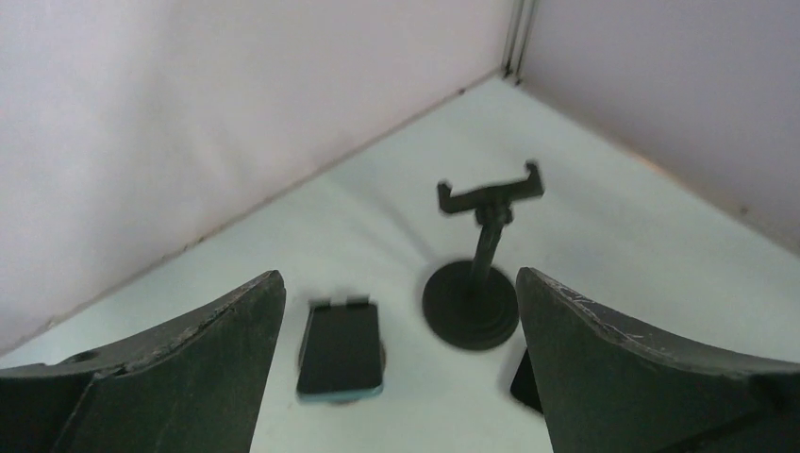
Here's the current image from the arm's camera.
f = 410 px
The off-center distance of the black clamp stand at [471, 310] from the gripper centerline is 7.9 cm to the right.
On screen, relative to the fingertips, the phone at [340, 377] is lower.
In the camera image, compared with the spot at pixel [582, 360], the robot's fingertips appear higher.
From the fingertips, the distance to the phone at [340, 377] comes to 22.0 cm.
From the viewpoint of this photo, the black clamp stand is 45.3 cm away.
